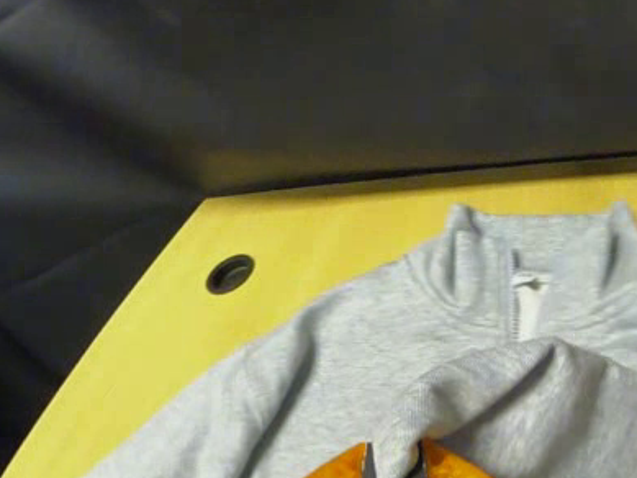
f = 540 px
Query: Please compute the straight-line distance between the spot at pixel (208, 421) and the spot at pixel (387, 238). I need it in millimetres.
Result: 241 mm
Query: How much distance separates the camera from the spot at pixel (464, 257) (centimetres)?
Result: 37.3 cm
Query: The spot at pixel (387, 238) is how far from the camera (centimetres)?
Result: 47.8 cm
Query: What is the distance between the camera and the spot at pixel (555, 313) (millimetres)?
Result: 313 mm
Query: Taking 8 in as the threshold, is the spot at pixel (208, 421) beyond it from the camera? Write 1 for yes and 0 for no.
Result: 1
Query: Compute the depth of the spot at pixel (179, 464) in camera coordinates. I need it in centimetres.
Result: 32.7 cm
